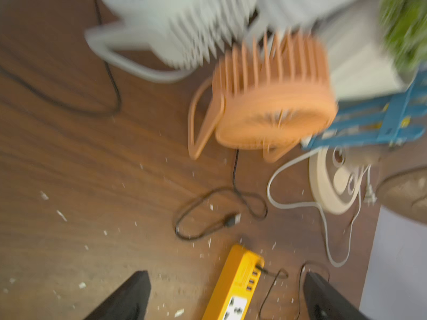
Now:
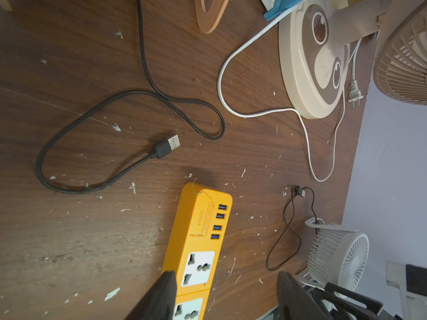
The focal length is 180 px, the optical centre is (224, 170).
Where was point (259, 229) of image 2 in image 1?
[279, 295]
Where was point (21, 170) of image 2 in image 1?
[168, 223]
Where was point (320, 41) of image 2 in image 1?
[339, 162]
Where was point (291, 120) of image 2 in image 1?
[314, 211]
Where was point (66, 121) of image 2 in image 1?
[192, 201]
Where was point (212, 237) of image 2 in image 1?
[247, 288]
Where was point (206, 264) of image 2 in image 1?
[239, 309]
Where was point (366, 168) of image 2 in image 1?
[383, 263]
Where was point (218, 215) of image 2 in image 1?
[253, 272]
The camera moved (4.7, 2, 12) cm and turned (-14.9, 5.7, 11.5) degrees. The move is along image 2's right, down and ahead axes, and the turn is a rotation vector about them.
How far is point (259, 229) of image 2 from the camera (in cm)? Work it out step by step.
Same point in image 1: (279, 295)
Lens distortion: small, but non-square pixels can throw off triangulation
Depth by eye: about 29.5 cm
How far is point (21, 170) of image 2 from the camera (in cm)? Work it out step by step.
Same point in image 1: (168, 223)
Lens distortion: small
Without the rotation = (168, 223) rotated by (14.9, -5.7, -11.5) degrees = (158, 187)
Shift in x = 158 - 21 = 137 px
Pixels from centre = 158 - 224 = -66 px
Depth = (focal length * move right - pixels from centre * move ahead) / shift = (180 * 4.7 - (-66) * 12) / 137 = (846 - (-792)) / 137 = 1638 / 137 = 12.0 cm
